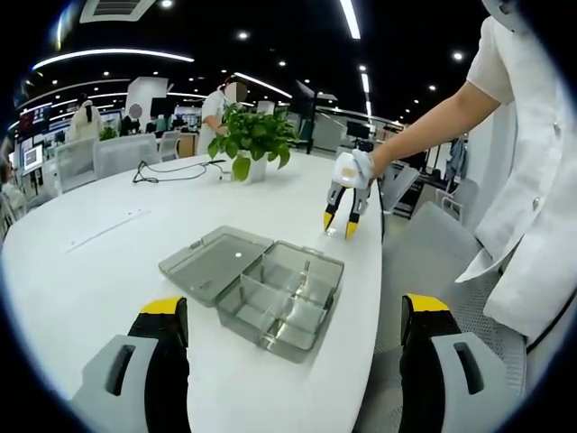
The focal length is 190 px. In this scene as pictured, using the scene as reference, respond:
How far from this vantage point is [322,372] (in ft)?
0.513

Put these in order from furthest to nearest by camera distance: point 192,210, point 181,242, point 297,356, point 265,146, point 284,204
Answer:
1. point 265,146
2. point 284,204
3. point 192,210
4. point 181,242
5. point 297,356

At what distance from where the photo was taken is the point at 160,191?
536 mm

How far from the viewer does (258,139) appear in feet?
2.113

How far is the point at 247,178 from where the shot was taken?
2.314 ft

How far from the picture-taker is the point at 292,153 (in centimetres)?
177.2

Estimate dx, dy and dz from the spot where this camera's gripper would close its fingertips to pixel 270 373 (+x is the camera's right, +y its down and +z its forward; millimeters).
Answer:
(-27, 110, 34)

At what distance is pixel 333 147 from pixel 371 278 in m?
5.499

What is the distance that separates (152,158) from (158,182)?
0.471 m

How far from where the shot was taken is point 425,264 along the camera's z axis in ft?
0.831

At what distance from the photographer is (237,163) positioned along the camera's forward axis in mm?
643

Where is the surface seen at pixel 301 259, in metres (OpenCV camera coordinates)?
(0.014, 0.071, 0.302)

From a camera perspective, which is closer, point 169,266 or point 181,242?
point 169,266

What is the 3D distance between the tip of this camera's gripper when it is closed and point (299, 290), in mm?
168

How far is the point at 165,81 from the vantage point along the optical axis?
343.8cm

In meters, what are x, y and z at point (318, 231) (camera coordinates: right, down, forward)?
(0.063, 0.039, 0.457)

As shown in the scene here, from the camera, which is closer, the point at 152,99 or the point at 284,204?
the point at 284,204

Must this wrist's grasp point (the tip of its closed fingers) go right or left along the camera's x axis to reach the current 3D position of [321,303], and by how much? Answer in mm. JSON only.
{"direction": "right", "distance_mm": 38}

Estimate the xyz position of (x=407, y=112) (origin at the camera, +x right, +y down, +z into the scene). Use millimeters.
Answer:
(3368, -3013, 4201)

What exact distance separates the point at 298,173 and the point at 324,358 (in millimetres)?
917

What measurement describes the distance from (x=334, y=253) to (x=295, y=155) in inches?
57.59

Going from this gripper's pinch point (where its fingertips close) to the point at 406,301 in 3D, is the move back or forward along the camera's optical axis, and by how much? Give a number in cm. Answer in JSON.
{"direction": "back", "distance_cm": 2.0}

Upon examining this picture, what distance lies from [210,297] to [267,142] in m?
0.585

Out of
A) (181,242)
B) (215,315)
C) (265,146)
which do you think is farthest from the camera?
(265,146)

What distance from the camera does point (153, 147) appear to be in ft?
2.907

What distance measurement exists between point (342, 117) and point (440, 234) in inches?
221.37
